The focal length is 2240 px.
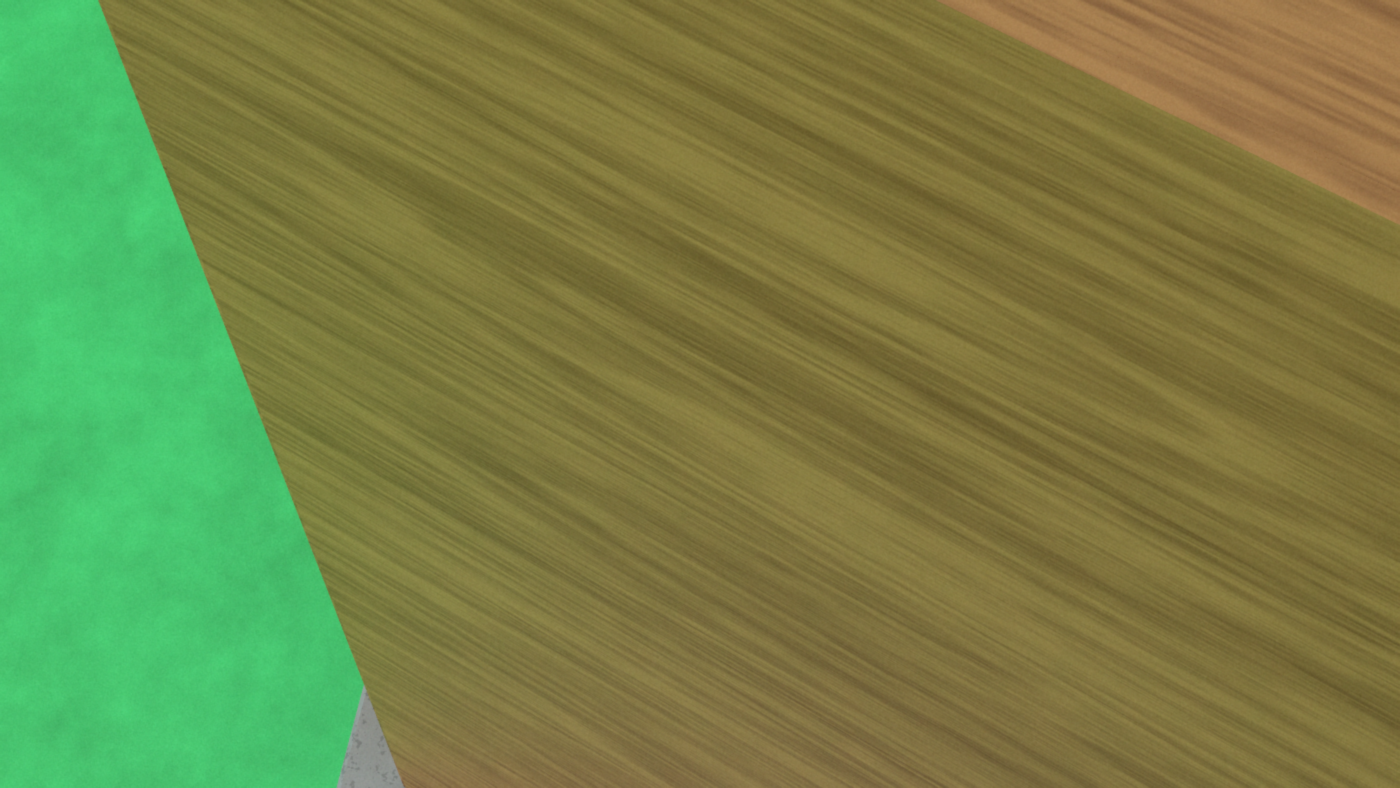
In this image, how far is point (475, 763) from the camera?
735 mm

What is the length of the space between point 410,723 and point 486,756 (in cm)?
3.6

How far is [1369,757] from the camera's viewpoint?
1.210ft

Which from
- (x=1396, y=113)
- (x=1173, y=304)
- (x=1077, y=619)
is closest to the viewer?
(x=1396, y=113)

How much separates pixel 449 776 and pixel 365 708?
0.101 m

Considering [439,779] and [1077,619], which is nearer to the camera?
[1077,619]

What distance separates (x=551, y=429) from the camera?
0.456 metres

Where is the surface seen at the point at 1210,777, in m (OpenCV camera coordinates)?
(0.094, 0.070, 0.412)

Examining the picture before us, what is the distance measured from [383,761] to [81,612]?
0.783m

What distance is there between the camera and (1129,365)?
0.313 metres

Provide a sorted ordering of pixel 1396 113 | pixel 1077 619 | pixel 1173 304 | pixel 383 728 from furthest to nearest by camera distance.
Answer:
pixel 383 728 > pixel 1077 619 > pixel 1173 304 > pixel 1396 113

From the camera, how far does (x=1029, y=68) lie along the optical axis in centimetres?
27.1

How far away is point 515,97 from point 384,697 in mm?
415

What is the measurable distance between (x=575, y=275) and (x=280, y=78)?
62 mm

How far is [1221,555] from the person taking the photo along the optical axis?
34.2 cm

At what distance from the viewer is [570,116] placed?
0.345 m

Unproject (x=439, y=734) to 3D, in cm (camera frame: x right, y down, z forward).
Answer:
(-8.5, 11.1, 73.1)

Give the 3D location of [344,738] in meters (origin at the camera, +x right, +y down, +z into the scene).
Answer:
(-0.242, 0.235, 1.530)

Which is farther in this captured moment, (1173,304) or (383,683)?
(383,683)

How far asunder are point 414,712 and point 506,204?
373mm

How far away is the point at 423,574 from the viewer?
592mm

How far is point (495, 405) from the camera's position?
0.462 metres
